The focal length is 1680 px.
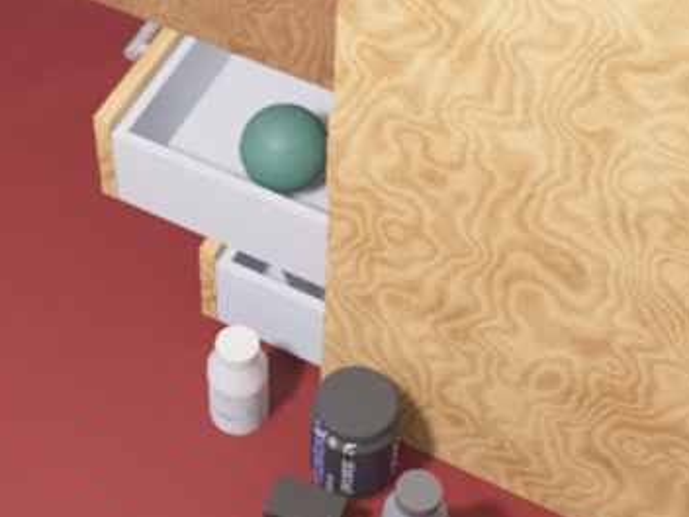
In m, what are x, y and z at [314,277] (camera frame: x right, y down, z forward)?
(-0.022, 0.013, 1.198)

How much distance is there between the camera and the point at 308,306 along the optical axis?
1.232 meters

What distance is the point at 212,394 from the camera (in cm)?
124.0

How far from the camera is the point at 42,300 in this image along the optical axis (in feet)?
4.357

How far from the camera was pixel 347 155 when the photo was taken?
1.035 meters

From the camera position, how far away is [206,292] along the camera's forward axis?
4.205 feet

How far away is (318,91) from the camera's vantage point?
1.306 metres

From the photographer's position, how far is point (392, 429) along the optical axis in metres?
1.184

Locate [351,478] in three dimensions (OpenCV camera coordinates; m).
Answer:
(0.004, 0.155, 1.205)

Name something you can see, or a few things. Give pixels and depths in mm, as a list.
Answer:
- bottle (237,382): 1211 mm

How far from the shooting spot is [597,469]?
117.0cm
